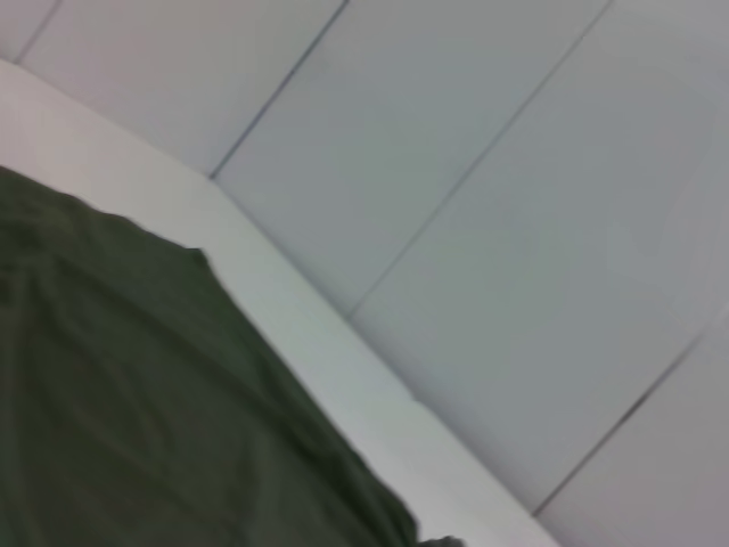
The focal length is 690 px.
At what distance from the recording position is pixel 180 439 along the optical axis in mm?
411

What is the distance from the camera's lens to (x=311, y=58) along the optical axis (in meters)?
1.178

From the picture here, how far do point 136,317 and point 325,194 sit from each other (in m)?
0.647

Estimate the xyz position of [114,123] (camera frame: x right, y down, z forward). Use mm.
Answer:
(-361, -232, 1043)

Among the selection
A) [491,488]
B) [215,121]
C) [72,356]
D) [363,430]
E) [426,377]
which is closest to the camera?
[72,356]

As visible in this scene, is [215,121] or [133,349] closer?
[133,349]

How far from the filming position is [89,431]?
1.165 ft

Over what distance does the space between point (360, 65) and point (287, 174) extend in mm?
214

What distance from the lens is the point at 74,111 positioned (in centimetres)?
93.1

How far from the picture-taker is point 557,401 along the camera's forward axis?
2.932 ft

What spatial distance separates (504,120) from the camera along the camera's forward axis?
998 millimetres

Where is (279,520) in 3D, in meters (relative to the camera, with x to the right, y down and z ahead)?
(-0.045, 0.142, 0.409)

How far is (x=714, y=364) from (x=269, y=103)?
79.7cm

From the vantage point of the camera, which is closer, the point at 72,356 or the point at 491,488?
the point at 72,356

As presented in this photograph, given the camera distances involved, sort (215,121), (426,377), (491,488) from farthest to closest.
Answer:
(215,121) > (426,377) > (491,488)

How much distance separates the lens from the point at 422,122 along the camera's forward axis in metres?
1.060

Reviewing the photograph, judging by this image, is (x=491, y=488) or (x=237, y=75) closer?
(x=491, y=488)

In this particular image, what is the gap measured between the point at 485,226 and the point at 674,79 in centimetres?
30.2

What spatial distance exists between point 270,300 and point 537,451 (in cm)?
39.1

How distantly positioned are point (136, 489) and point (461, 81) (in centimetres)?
84.4

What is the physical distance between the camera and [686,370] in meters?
0.832

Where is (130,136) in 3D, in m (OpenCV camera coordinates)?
(-0.342, -0.216, 1.054)

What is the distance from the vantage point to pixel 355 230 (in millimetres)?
1088
